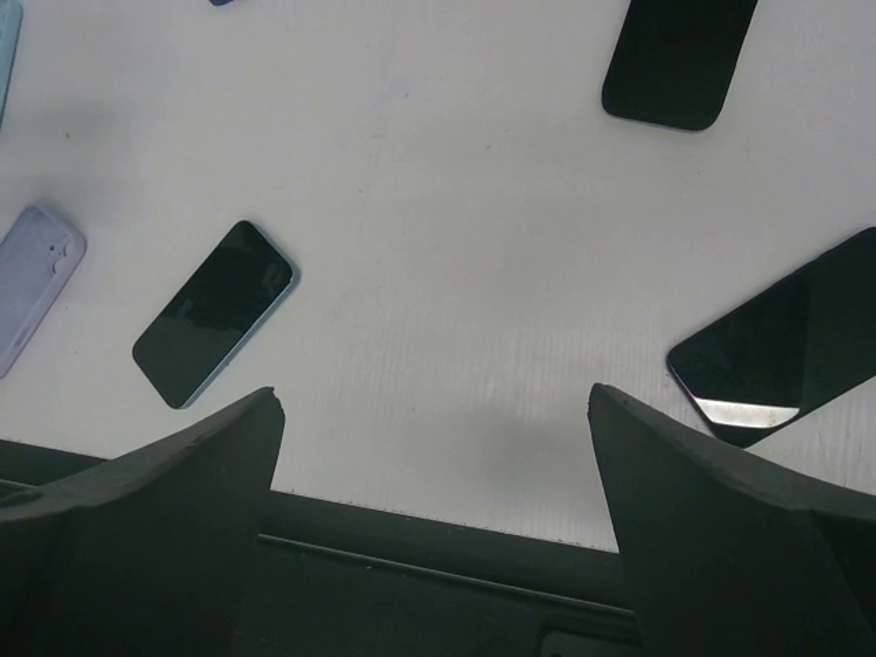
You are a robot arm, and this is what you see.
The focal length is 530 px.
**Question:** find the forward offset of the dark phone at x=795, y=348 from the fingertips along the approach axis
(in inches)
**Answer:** Approximately 4.1 inches.

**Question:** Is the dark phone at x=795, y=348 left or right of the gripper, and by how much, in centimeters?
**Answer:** 21.2 centimeters to the right, roughly.

